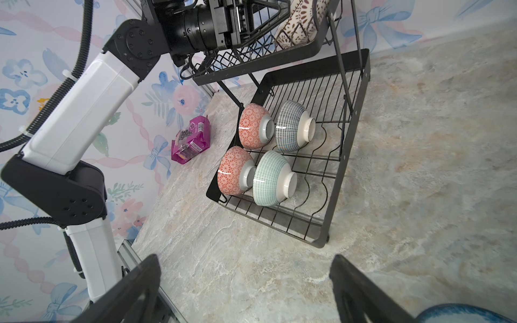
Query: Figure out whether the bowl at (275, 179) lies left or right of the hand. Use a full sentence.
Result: In this image, the bowl at (275, 179) sits on the gripper's right.
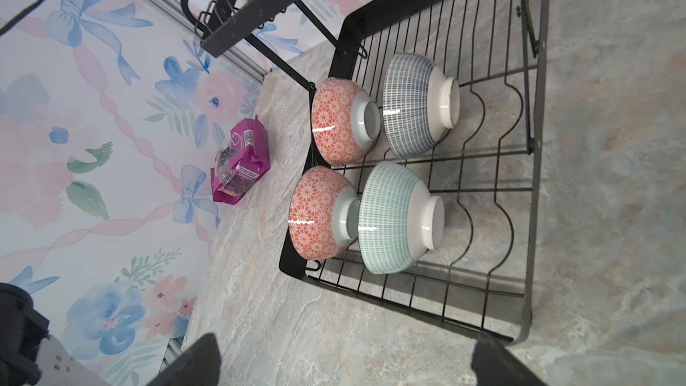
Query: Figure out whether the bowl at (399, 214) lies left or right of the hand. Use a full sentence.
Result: In this image, the bowl at (399, 214) sits on the gripper's right.
